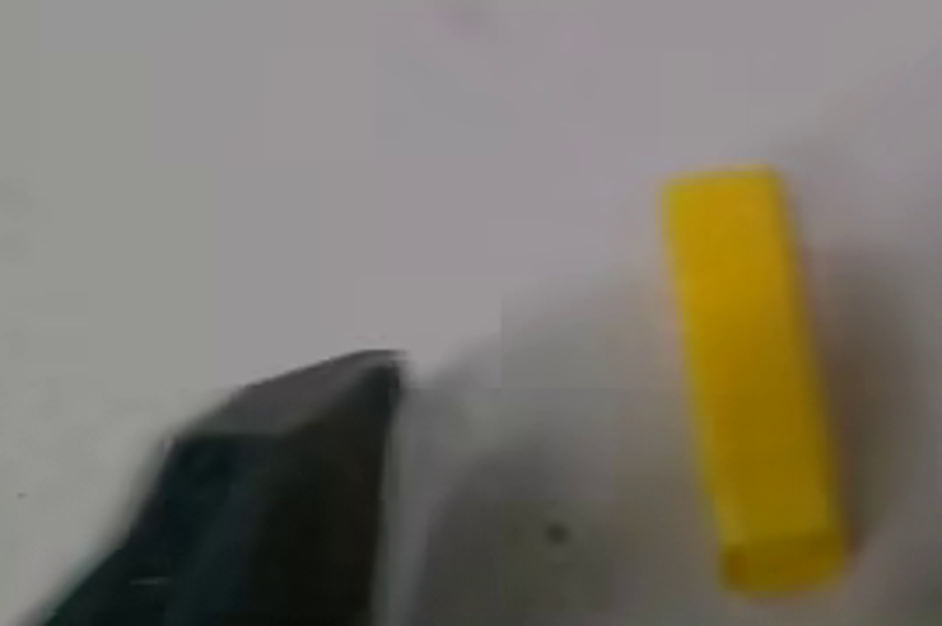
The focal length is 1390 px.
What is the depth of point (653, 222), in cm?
12.4
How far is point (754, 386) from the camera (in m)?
0.103
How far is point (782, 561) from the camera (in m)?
0.101
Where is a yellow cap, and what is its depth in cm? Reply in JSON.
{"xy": [733, 260], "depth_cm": 10.9}
